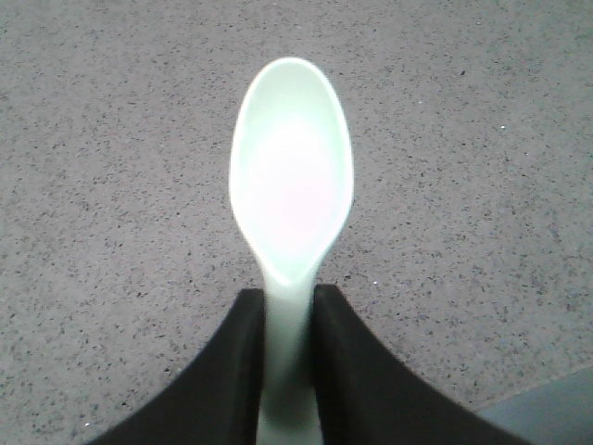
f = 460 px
(1) If I drew a straight line from point column 247, row 178 to point column 338, row 224, how long would it be, in cm?
Solution: 3 cm
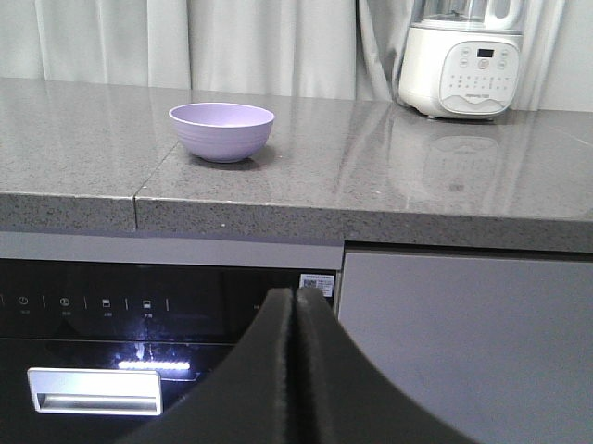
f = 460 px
(2) If I drew a straight line from point column 346, row 68 to point column 575, row 301, how long would it be, in cm?
Solution: 69 cm
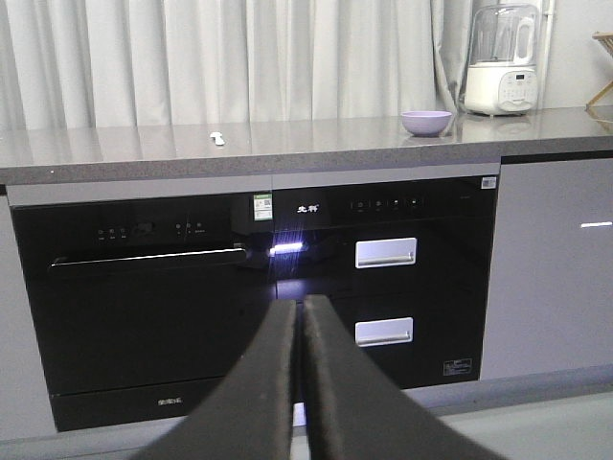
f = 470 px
(3) If I drew a straight line from point column 152, row 441 to point column 223, row 126, how long would it be, in cm?
Solution: 93 cm
